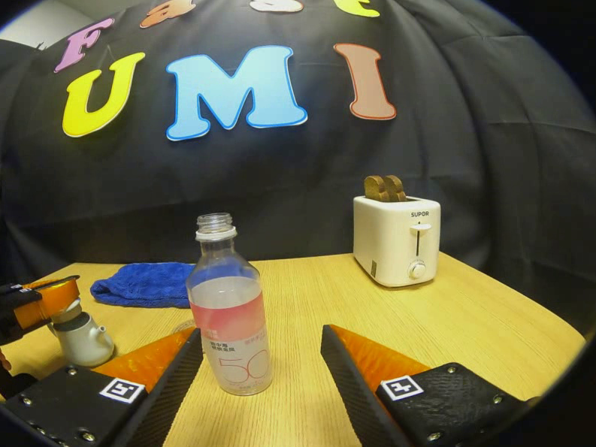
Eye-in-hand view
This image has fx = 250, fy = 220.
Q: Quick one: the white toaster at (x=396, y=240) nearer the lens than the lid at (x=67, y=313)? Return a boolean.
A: False
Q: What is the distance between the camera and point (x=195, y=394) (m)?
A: 0.163 metres
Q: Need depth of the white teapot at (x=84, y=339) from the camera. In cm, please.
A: 16.0 centimetres
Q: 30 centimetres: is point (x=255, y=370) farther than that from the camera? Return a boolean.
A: False
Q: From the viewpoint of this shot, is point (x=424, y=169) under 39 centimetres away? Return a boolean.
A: False
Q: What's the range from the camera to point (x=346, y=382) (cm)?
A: 8.9 centimetres
